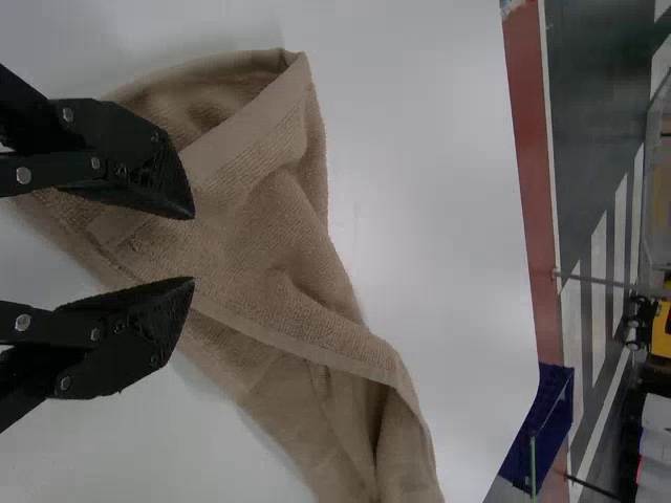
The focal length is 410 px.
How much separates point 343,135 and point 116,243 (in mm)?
184

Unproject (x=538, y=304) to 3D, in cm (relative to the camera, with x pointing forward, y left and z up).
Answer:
(320.4, -159.2, -44.6)

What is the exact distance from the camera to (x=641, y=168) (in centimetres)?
544.3

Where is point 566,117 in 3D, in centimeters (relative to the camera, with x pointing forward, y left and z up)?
(312.5, -177.5, 99.4)

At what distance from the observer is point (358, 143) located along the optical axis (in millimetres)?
332

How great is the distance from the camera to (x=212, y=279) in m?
0.24

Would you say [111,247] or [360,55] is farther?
[360,55]

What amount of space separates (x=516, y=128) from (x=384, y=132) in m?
2.46

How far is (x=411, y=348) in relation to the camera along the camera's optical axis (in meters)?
0.43

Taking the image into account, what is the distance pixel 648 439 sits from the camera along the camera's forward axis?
6.80 meters

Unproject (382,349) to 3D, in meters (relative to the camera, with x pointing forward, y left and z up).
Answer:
(0.278, -0.032, -0.069)

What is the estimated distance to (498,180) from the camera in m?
0.51

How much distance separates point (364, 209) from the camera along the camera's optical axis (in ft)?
1.14

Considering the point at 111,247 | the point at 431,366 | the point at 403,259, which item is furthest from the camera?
the point at 431,366

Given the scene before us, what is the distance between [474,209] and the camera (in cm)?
47.9

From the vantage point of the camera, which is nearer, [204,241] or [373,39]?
[204,241]

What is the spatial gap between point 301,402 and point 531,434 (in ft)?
5.96

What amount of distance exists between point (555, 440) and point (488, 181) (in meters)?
2.11

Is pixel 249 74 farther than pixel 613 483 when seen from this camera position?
No

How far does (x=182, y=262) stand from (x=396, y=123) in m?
0.23

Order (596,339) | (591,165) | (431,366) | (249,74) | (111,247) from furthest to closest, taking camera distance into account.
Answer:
(596,339) → (591,165) → (431,366) → (249,74) → (111,247)

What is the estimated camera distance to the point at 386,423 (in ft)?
1.12

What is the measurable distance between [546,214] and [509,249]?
286.0 centimetres
